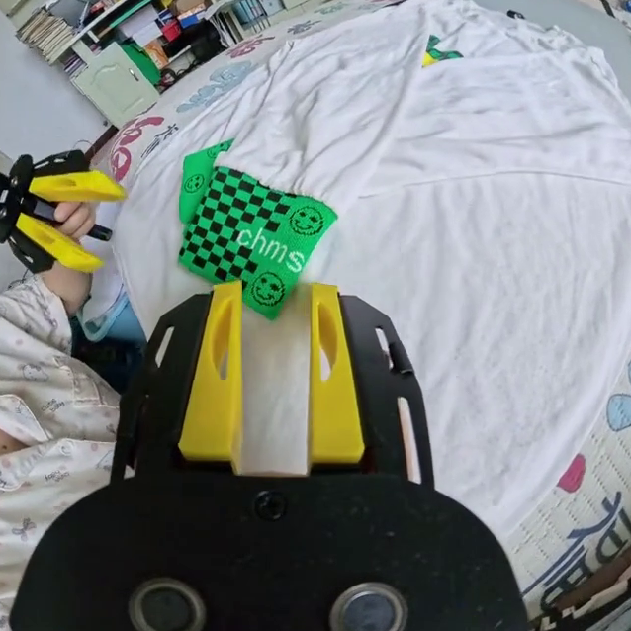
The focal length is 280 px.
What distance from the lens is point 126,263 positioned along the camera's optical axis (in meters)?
0.33

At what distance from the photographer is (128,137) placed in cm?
51.4

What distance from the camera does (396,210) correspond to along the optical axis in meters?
0.23

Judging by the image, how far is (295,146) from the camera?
294 millimetres

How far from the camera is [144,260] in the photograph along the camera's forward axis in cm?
31.5

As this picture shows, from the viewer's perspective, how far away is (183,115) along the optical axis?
454 mm

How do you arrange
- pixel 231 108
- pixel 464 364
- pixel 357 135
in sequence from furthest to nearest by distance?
pixel 231 108 > pixel 357 135 > pixel 464 364

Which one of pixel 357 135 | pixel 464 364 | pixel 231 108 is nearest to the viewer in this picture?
pixel 464 364

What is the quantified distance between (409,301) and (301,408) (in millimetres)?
115

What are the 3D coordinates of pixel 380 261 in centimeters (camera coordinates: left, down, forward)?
(-5.3, -4.3, 22.4)

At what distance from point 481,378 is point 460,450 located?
0.168 ft

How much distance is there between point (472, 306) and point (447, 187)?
11.2 centimetres

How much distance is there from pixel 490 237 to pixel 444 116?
6.37 inches

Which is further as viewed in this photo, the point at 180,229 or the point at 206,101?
the point at 206,101

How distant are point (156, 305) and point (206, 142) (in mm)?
276

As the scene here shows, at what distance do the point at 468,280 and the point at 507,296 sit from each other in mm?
34

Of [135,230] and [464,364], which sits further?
[135,230]

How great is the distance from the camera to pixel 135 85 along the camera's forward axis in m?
1.43

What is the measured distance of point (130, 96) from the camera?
146.7cm

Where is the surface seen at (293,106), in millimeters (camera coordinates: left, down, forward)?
(23, -299, 333)

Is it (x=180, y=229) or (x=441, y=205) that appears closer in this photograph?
(x=441, y=205)

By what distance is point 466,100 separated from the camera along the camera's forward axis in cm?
24.3

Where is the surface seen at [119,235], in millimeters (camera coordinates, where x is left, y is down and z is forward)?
(310, -124, 361)
